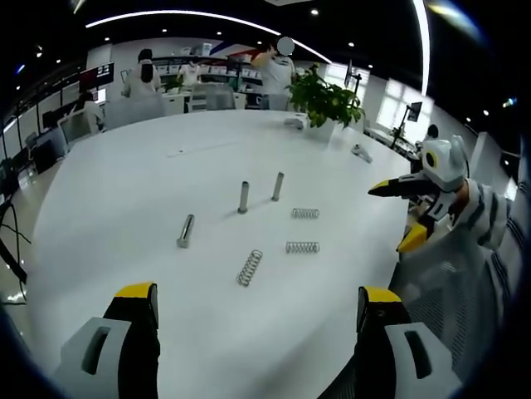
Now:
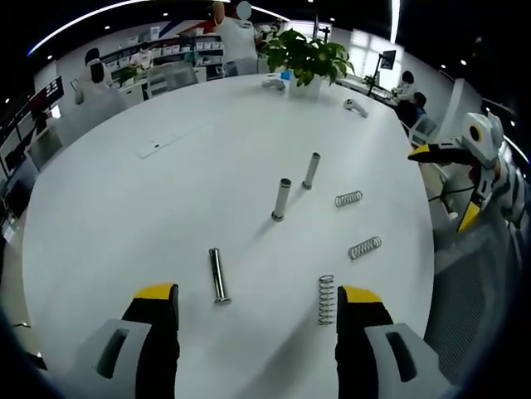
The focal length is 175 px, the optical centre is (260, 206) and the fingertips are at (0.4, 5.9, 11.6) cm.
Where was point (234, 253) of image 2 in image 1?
[203, 222]
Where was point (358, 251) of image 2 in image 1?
[296, 247]
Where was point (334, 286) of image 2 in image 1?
[260, 262]
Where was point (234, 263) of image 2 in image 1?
[200, 227]
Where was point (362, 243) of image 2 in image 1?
[301, 242]
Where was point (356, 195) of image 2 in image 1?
[313, 213]
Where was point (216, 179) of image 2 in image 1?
[213, 181]
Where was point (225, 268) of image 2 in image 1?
[193, 227]
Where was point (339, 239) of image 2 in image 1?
[284, 237]
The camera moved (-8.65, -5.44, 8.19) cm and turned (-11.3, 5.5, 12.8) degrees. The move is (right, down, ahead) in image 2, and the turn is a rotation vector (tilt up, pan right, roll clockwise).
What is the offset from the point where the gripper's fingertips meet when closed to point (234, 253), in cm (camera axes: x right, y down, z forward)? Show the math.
Same point in image 1: (203, 222)
Lens distortion: small
Without the rotation = (203, 222) rotated by (11.3, -5.5, -12.8) degrees = (186, 202)
Disparity in y = 202 − 253 = -51 px
Pixels from centre = 202 − 206 = -4 px
Depth = (focal length × move down − pixels from centre × move ahead) / disparity = (175 × (-5.44) − (-4) × 8.19) / (-51) = (-952 − (-32.76)) / (-51) = -919.24 / (-51) = 18.0 cm
Right of the camera ≈ -2.7 cm
Down from the camera ≈ 5.0 cm
Offset = (right, down, depth) − fingertips = (-2.7, 5.0, 18.0) − (0.4, 5.9, 11.6) = (-3.1, -0.9, 6.4) cm
Between the fingers? no
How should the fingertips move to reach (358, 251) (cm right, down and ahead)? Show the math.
Same point in image 1: (296, 247)
Lens distortion: too large to triangulate
Estimated depth ≈ 18.5 cm
Right of the camera ≈ 12.0 cm
Down from the camera ≈ 5.5 cm
Offset = (right, down, depth) − fingertips = (12.0, 5.5, 18.5) − (0.4, 5.9, 11.6) = (11.6, -0.4, 6.9) cm
Between the fingers? no
